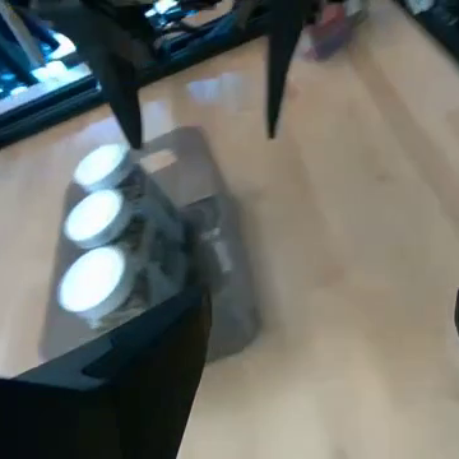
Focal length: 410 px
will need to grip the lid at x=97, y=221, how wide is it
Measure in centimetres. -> Roughly 4 cm
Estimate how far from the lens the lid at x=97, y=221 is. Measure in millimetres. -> Roughly 283 mm
